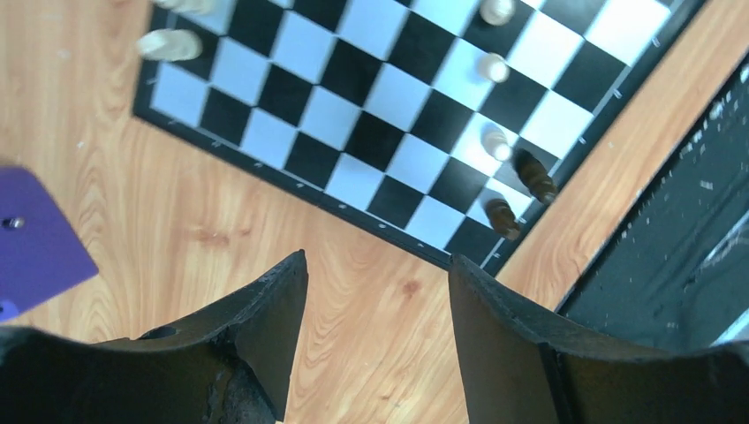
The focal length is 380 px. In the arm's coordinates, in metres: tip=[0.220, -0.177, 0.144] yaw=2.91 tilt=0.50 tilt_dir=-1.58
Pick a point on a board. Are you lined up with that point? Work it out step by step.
Board: at (331, 93)
Spot straight below the gripper: (400, 173)
Error right in the image ≈ -0.044 m
Error up in the image ≈ 0.051 m
Image right, in the arm's axes = (cos(yaw), sin(yaw)) = (cos(2.91), sin(2.91)) = (-0.973, 0.230)
Image up, in the arm's axes = (-sin(yaw), cos(yaw)) = (-0.230, -0.973)
Move = error right * image right + error up * image up = -0.044 * (-0.973, 0.230) + 0.051 * (-0.230, -0.973) = (0.031, -0.060) m
Target = tip + move = (0.220, -0.177) + (0.031, -0.060) = (0.251, -0.237) m
Distance to move = sqrt(0.031^2 + (-0.060)^2) = 0.068 m
Lined up (within 0.02 m)? 0.068 >= 0.02, so no
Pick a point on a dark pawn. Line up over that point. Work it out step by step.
Dark pawn: at (532, 171)
Spot straight below the gripper: (400, 173)
Error right in the image ≈ 0.083 m
Error up in the image ≈ 0.008 m
Image right, in the arm's axes = (cos(yaw), sin(yaw)) = (cos(2.91), sin(2.91)) = (-0.973, 0.230)
Image up, in the arm's axes = (-sin(yaw), cos(yaw)) = (-0.230, -0.973)
Move = error right * image right + error up * image up = 0.083 * (-0.973, 0.230) + 0.008 * (-0.230, -0.973) = (-0.083, 0.011) m
Target = tip + move = (0.220, -0.177) + (-0.083, 0.011) = (0.137, -0.166) m
Distance to move = sqrt((-0.083)^2 + 0.011^2) = 0.084 m
Already lined up (within 0.02 m)? 0.084 >= 0.02, so no
